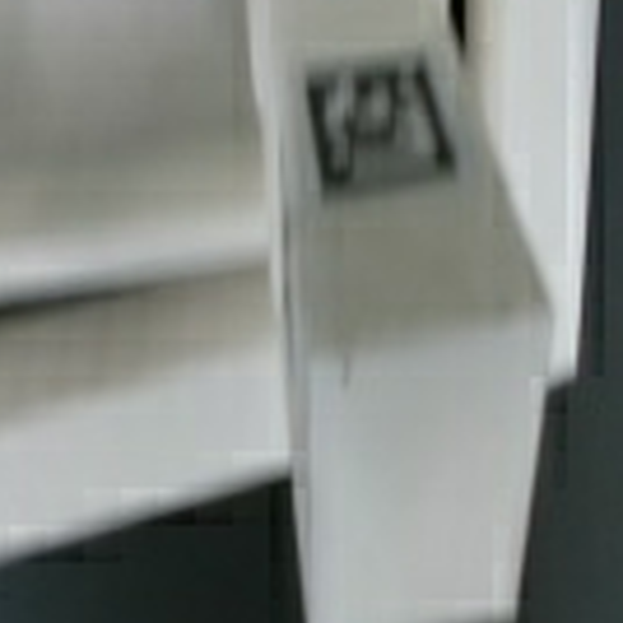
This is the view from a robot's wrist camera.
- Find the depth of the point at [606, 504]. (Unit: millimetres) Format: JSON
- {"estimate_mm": 240}
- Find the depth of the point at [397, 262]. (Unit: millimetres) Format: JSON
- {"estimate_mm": 105}
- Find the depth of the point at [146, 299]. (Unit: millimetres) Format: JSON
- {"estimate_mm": 185}
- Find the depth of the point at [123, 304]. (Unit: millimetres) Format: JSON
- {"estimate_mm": 186}
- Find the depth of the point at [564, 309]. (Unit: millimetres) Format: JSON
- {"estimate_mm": 185}
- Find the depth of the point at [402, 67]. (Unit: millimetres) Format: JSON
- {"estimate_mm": 131}
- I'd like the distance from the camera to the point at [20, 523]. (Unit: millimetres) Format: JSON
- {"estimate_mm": 182}
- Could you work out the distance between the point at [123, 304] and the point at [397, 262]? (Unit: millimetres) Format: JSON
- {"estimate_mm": 101}
